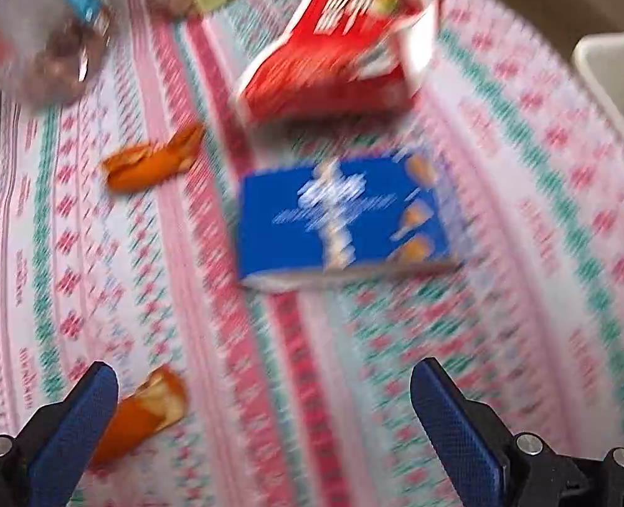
Compare the depth of point <85, 435> and the patterned tablecloth seen at <335, 473>; which is closer to the camera?
=> point <85, 435>
Is the blue snack box seen at <335, 217> farther from the camera than the orange wrapper seen at <154, 158>, or is it the other way around?
=> orange wrapper
how much further is point <461, 27> than point <580, 337> from the cam
[mm]
=> 67
At what distance from the camera does point <379, 80> appear (mm)?
=> 156
Estimate, in the real 3D scene, the distance from point <379, 80> to the patterned tablecloth seen at <335, 473>. [mm]
=> 177
If I'm looking through this camera, how far away is point <339, 497> (mm)?
=> 151
I'm checking: point <122, 468> further than 72 mm from the camera?
=> yep
